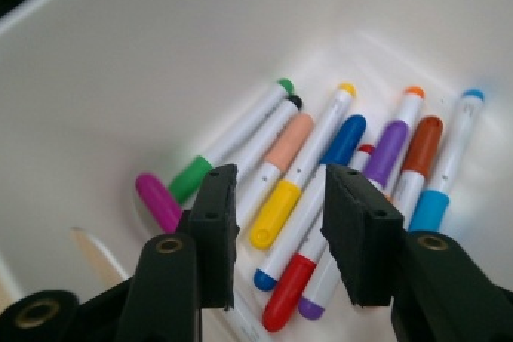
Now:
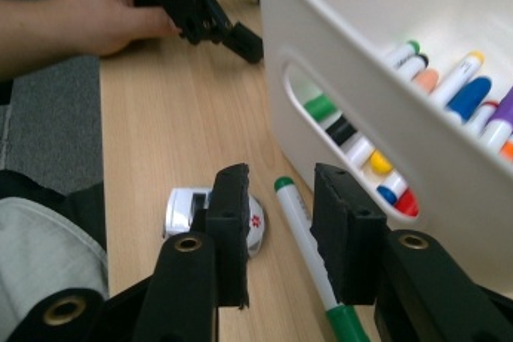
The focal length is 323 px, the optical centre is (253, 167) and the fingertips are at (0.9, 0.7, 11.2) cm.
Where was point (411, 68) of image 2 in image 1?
[282, 116]
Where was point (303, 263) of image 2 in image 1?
out of view
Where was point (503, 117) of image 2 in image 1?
[376, 169]
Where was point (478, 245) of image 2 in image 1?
out of view
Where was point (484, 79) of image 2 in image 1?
[357, 117]
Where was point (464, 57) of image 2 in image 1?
[335, 91]
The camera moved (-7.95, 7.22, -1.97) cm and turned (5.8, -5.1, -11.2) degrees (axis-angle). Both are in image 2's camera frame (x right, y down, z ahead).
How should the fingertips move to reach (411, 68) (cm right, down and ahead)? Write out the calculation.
In image 1: (282, 116)
Lens distortion: small
With the camera's turn undone = (282, 116) rotated by (-5.8, 5.1, 11.2) degrees = (317, 158)
Shift in x = 317 - 411 = -94 px
Pixels from centre = 317 - 253 = 64 px
Depth = (focal length * move right - pixels from centre * move ahead) / shift = (323 * (-7.95) - 64 * (-1.97)) / (-94) = (-2567.85 - (-126.08)) / (-94) = -2441.77 / (-94) = 26.0 cm
Right of the camera = (x - centre x) * depth / focal length = (411 - 253) * 26.0 / 323 = 12.7 cm
Down from the camera = (y - centre y) * depth / focal length = (68 - 167) * 26.0 / 323 = -8.0 cm
Offset = (right, down, depth) - fingertips = (12.7, -8.0, 26.0) - (0.9, 0.7, 11.2) = (11.8, -8.7, 14.8) cm
Between the fingers? no
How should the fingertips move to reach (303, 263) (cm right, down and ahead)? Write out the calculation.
In image 1: out of view, so can't triangulate
Depth by eye ≈ 21.0 cm
Right of the camera = (x - centre x) * depth / focal length = (303 - 253) * 21.0 / 323 = 3.3 cm
Down from the camera = (y - centre y) * depth / focal length = (263 - 167) * 21.0 / 323 = 6.2 cm
Offset = (right, down, depth) - fingertips = (3.3, 6.2, 21.0) - (0.9, 0.7, 11.2) = (2.4, 5.5, 9.8) cm
Between the fingers? no
